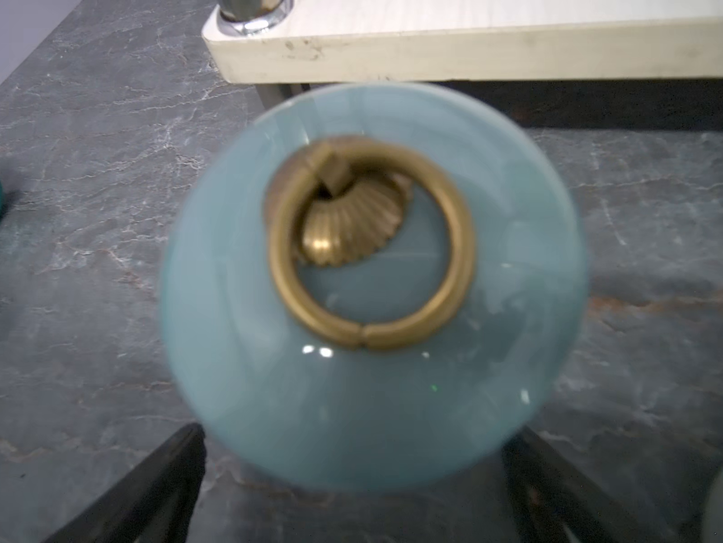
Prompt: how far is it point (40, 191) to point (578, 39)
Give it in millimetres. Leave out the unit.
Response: 286

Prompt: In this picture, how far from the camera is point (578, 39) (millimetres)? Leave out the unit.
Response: 93

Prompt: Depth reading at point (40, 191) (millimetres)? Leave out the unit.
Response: 184

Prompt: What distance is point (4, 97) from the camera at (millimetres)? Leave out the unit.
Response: 237

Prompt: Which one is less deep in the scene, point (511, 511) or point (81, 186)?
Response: point (511, 511)

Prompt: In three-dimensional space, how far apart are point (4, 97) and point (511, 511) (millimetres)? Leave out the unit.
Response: 427

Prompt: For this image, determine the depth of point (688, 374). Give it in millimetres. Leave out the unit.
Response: 108

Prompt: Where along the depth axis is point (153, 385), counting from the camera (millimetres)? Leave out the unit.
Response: 125

